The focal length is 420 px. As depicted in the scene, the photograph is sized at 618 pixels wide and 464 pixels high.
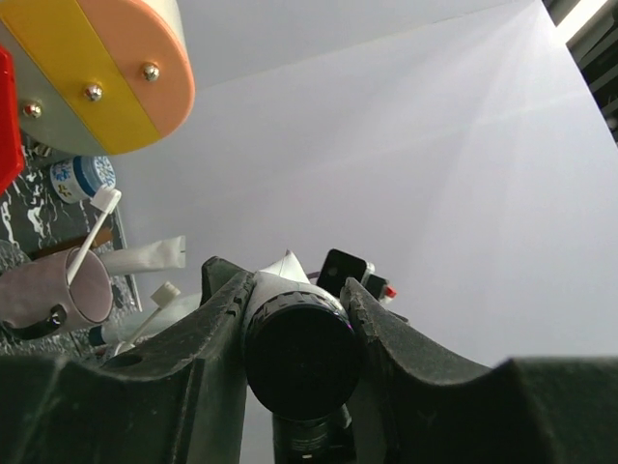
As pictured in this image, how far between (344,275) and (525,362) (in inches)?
13.59

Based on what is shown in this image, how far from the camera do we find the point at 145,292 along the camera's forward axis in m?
0.82

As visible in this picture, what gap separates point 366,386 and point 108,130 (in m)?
0.57

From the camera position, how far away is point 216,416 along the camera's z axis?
84 millimetres

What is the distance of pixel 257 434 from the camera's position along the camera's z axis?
0.79 m

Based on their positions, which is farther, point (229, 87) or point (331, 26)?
point (229, 87)

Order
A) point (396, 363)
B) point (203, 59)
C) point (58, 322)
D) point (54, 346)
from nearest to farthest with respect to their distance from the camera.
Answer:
1. point (396, 363)
2. point (58, 322)
3. point (54, 346)
4. point (203, 59)

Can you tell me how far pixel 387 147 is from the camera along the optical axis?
0.86 meters

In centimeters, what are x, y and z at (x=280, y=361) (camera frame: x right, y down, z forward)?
(-0.6, 2.9, 9.4)

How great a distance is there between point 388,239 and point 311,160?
0.22m

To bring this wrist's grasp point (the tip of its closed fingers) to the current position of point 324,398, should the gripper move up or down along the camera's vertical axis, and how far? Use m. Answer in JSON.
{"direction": "down", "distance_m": 0.019}

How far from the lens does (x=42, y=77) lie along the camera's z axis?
47.6 cm

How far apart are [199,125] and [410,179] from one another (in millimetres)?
454

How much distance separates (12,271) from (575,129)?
97.7 centimetres

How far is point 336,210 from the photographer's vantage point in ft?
2.77

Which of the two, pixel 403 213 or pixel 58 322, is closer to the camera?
pixel 58 322

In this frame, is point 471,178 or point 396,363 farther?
point 471,178

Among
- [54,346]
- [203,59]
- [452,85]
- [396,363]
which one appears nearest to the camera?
[396,363]

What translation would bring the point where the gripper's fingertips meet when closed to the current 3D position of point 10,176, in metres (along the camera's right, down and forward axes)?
(-0.294, -0.075, 0.260)

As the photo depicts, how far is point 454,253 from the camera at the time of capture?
813mm

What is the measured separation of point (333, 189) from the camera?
84.9cm

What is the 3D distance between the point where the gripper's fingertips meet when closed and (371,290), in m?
0.23

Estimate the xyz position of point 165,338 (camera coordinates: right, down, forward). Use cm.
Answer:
(-3.0, 2.2, 8.7)

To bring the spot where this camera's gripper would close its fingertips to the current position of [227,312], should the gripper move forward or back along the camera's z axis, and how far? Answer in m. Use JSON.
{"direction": "back", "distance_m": 0.045}

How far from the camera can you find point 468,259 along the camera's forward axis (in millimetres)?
810

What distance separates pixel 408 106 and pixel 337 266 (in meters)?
0.59

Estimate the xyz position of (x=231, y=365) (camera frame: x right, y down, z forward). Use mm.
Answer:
(-19, 32, 100)
